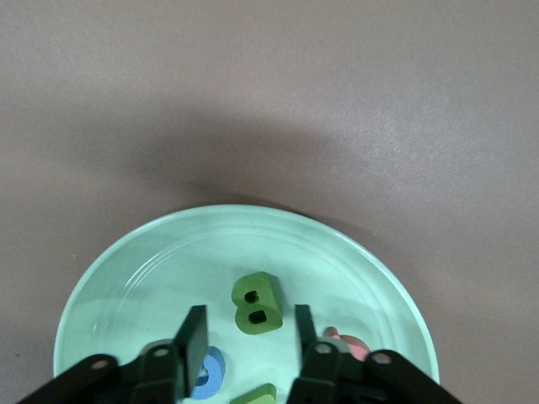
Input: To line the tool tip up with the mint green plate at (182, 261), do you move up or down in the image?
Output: up
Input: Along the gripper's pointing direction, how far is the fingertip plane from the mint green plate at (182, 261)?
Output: 1.6 centimeters
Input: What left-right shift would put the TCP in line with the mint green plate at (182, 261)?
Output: left 3.7 centimeters
